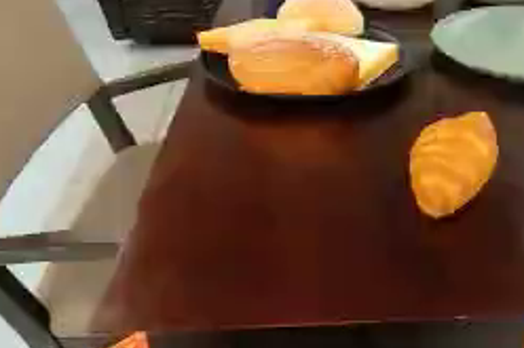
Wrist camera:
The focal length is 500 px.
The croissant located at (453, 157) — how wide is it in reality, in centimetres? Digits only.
7.2
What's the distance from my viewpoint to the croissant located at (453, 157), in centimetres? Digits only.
38.1
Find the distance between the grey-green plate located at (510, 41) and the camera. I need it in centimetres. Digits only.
65.7
